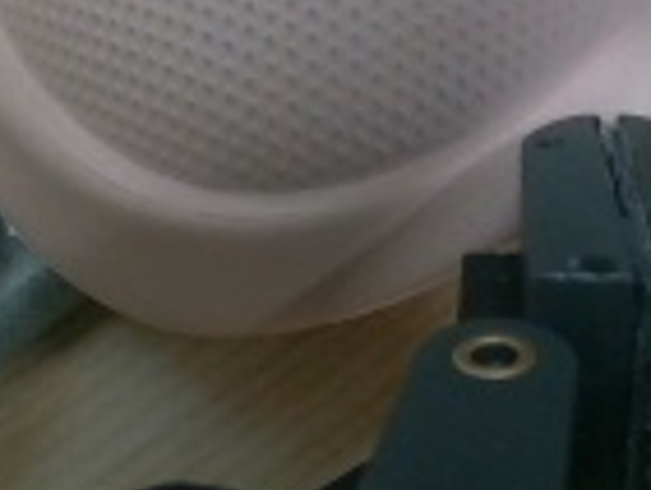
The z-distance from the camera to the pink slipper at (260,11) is 109 mm.
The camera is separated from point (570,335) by 78 mm.
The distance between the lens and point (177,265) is 114 mm.
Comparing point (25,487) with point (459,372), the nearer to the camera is point (459,372).
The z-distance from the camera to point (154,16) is 111 mm.
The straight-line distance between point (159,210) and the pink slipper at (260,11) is 23 mm.
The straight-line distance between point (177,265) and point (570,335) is 50 mm.
